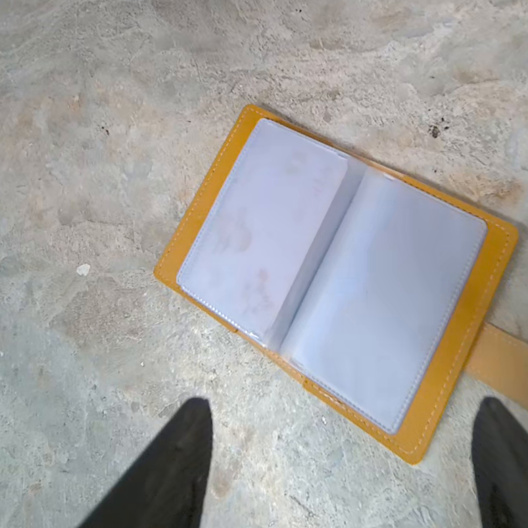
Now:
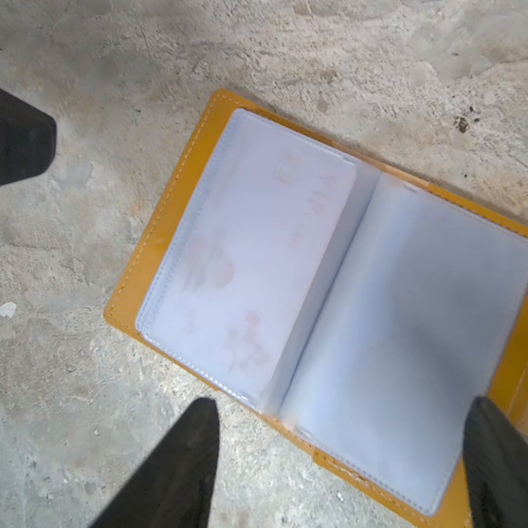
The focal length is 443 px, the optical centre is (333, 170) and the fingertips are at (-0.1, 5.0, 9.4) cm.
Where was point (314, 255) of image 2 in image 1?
[312, 228]
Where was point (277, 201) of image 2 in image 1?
[287, 187]
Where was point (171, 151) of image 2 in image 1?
[211, 151]
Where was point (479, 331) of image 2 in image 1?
[436, 289]
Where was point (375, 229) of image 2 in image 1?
[361, 209]
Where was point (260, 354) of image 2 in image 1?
[267, 302]
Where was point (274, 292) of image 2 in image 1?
[280, 256]
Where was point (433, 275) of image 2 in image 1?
[403, 244]
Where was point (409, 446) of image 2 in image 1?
[379, 377]
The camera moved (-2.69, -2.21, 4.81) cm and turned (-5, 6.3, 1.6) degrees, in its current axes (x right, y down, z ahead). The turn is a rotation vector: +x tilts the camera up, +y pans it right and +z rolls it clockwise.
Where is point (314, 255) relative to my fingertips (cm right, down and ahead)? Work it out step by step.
In image 1: (312, 228)
Lens distortion: small
With the camera's turn undone = (312, 228) rotated by (5, -6.3, -1.6) degrees = (264, 191)
Shift in y = 191 - 255 = -64 px
Pixels from centre = 191 - 170 = 21 px
Depth = (focal length × move down - pixels from centre × move ahead) / shift = (443 × (-2.21) - 21 × 4.81) / (-64) = (-979.03 - 101.01) / (-64) = -1080.04 / (-64) = 16.9 cm
Right of the camera ≈ -0.7 cm
Down from the camera ≈ 3.0 cm
From the fingertips = (right, down, depth) - fingertips = (-0.7, 3.0, 16.9) - (-0.1, 5.0, 9.4) = (-0.6, -2.0, 7.5) cm
If I closed now, would that point be between the fingertips? no
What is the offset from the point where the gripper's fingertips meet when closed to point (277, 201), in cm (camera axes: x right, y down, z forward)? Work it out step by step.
In image 1: (287, 187)
Lens distortion: small
With the camera's turn undone = (287, 187) rotated by (5, -6.3, -1.6) degrees = (237, 150)
Shift in y = 150 - 201 = -51 px
Pixels from centre = 150 - 170 = -20 px
Depth = (focal length × move down - pixels from centre × move ahead) / shift = (443 × (-2.21) - (-20) × 4.81) / (-51) = (-979.03 - (-96.2)) / (-51) = -882.83 / (-51) = 17.3 cm
Right of the camera = (x - centre x) × depth / focal length = (277 - 333) × 17.3 / 443 = -2.2 cm
Down from the camera = (y - centre y) × depth / focal length = (201 - 170) × 17.3 / 443 = 1.2 cm
From the fingertips = (right, down, depth) - fingertips = (-2.2, 1.2, 17.3) - (-0.1, 5.0, 9.4) = (-2.1, -3.8, 7.9) cm
If I closed now, would that point be between the fingertips? no
